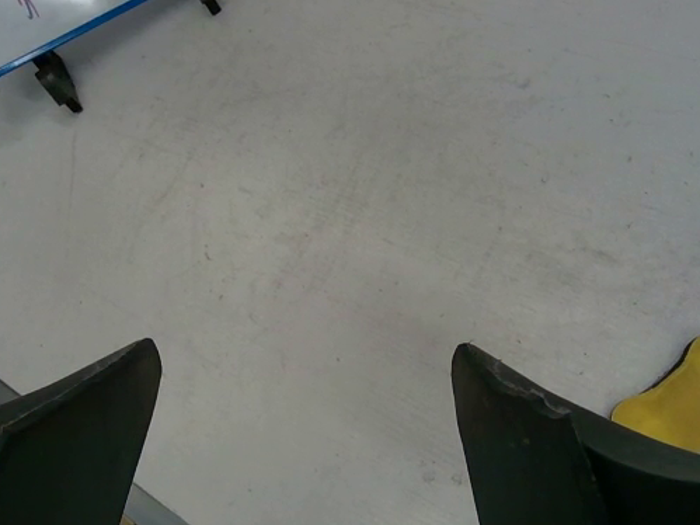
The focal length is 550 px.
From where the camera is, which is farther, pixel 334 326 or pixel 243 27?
pixel 243 27

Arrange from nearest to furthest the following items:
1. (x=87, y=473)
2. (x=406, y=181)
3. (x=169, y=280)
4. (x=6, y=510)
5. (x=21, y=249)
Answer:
1. (x=6, y=510)
2. (x=87, y=473)
3. (x=406, y=181)
4. (x=169, y=280)
5. (x=21, y=249)

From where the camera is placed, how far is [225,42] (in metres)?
0.445

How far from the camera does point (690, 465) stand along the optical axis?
0.072 m

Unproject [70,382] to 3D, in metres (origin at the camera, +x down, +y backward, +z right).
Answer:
(0.024, -0.107, -0.057)

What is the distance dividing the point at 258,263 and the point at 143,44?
0.242 m

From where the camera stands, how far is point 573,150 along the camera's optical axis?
335mm

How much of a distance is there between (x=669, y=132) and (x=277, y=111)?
25.4cm

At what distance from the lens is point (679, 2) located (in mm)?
346

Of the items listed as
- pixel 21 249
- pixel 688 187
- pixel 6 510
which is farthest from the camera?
pixel 21 249

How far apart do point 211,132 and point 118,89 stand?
0.111 metres

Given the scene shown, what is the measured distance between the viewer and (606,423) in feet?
0.309

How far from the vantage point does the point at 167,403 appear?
0.357 metres

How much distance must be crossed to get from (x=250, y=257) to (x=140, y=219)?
10.3 centimetres

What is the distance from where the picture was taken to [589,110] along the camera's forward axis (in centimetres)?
34.0

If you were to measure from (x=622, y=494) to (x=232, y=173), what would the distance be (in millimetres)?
367

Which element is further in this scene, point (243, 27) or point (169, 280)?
point (243, 27)

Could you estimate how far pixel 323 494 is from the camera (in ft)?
1.019

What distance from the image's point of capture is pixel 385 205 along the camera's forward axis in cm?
35.9

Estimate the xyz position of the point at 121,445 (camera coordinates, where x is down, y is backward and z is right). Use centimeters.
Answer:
(4.2, -12.1, -5.2)

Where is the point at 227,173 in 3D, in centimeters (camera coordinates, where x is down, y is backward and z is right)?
(-6.5, -40.3, -9.0)
